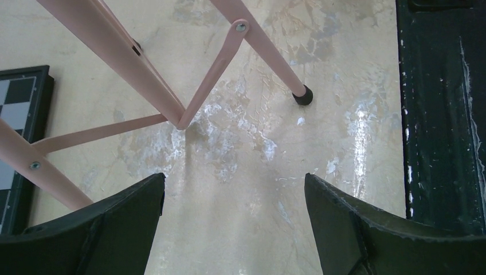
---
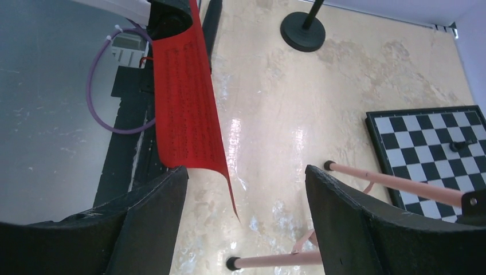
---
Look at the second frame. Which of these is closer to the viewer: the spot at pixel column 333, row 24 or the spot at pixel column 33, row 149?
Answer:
the spot at pixel column 33, row 149
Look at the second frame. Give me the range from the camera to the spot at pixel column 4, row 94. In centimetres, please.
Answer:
40.7 cm
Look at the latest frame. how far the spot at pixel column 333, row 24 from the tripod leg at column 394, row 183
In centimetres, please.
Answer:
49.9 cm
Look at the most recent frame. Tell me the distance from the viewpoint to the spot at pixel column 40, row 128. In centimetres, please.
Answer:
39.9 cm
